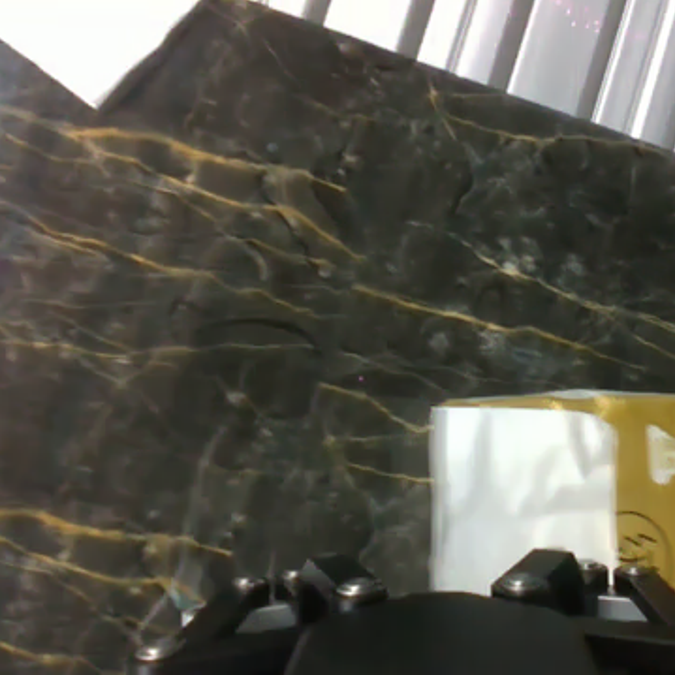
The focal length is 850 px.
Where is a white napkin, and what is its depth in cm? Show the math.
Position in the image: (521, 459)
Edge pixels: (433, 501), (613, 501)
Size in the image = 613 - 433 = 180 px
Actual size: about 6.0 cm
Depth = focal length * actual size / size in the image = 850 * 6.0 / 180 = 28.3 cm
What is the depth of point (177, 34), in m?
0.329
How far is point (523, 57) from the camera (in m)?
0.355
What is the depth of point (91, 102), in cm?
32.1
